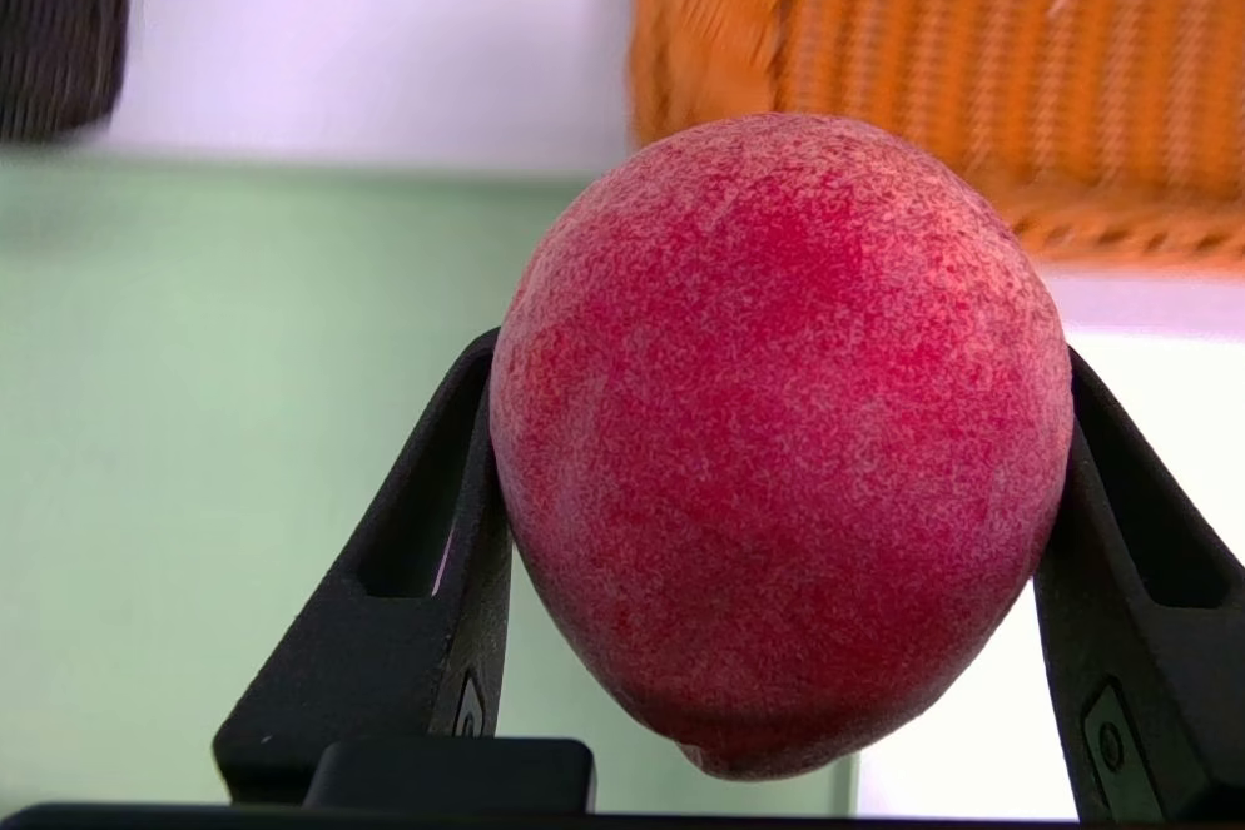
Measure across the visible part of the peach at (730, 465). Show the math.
True size ≈ 6.5 cm
Edge pixels: (540, 592), (1032, 265)
Apparent size = √((1032 − 540)² + (592 − 265)²) = 591 px
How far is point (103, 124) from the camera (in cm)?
33.6
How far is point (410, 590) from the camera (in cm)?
8.7
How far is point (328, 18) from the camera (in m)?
0.329
